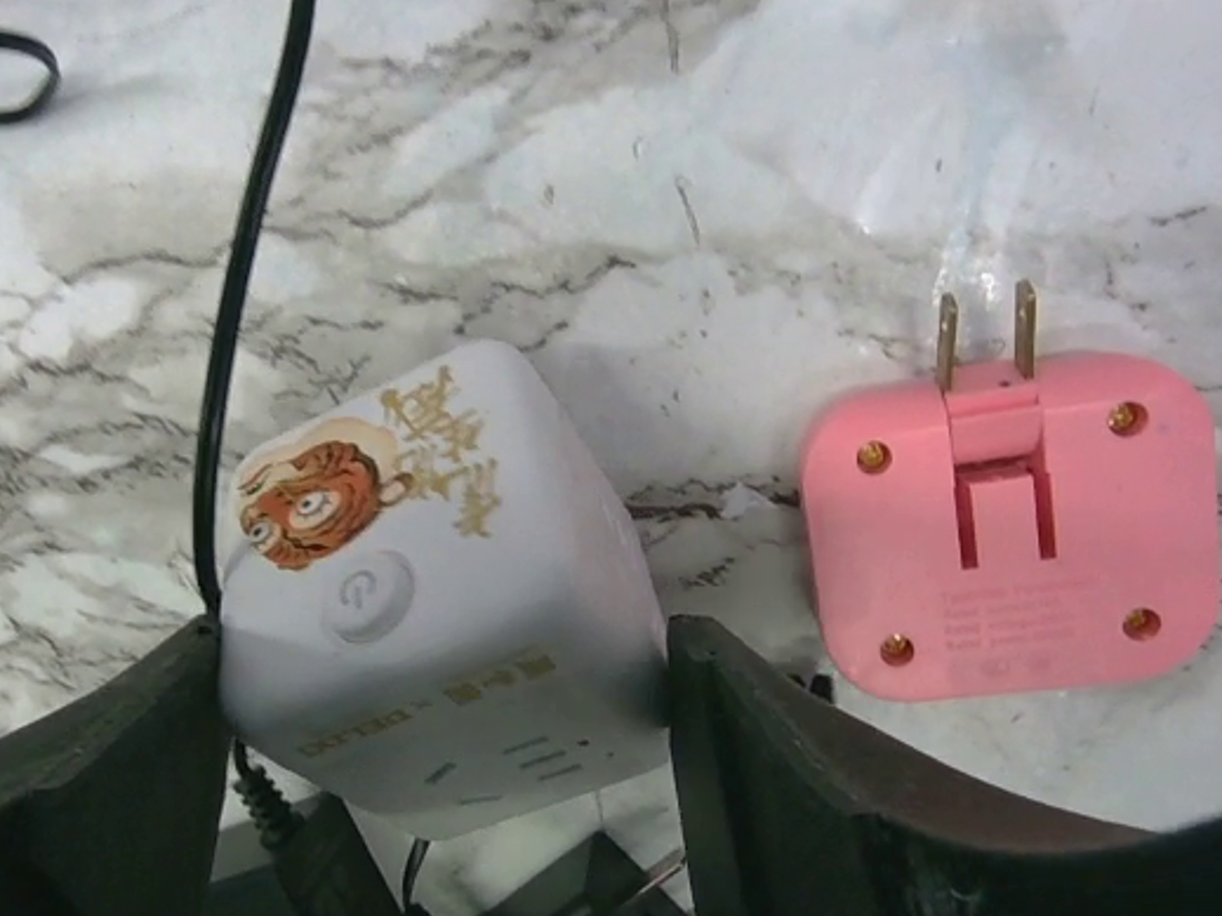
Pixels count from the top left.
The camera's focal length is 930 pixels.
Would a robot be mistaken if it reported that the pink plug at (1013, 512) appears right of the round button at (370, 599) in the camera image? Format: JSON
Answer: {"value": "no"}
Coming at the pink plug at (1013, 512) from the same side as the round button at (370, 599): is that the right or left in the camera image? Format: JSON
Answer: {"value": "left"}
